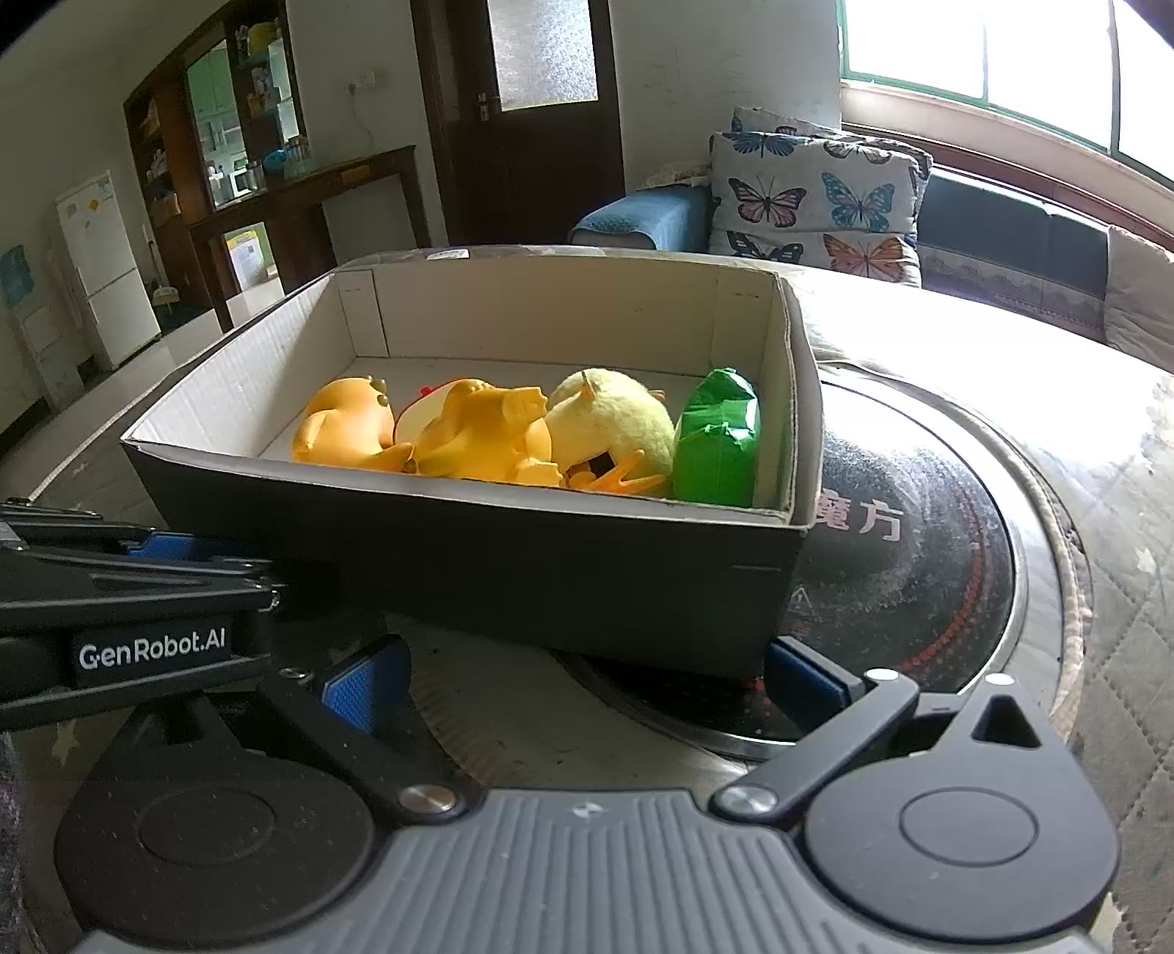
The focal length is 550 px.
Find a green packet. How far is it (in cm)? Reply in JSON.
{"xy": [715, 439], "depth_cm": 14.8}
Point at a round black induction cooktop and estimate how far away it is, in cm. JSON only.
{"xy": [932, 557], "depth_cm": 19.5}
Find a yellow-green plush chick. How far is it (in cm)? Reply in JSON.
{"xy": [615, 423], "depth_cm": 17.7}
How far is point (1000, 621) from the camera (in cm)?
16.6
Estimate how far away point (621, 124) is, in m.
1.578
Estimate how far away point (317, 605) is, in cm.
14.7
